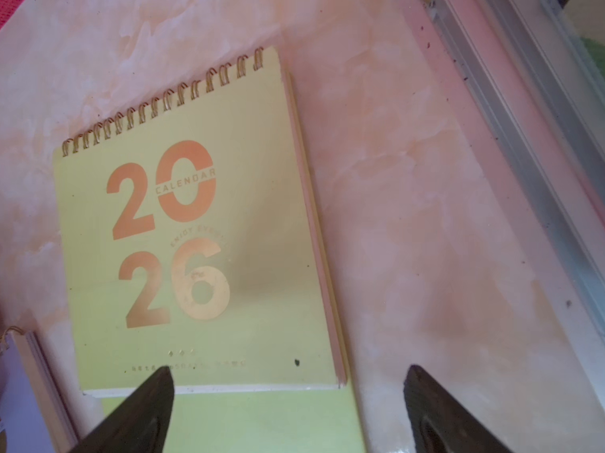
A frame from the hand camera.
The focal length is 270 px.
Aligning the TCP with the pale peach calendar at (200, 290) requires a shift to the left.
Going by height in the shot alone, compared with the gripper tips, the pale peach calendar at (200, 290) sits higher.
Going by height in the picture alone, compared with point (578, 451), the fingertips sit higher.
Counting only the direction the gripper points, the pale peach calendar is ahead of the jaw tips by 0.044 meters.
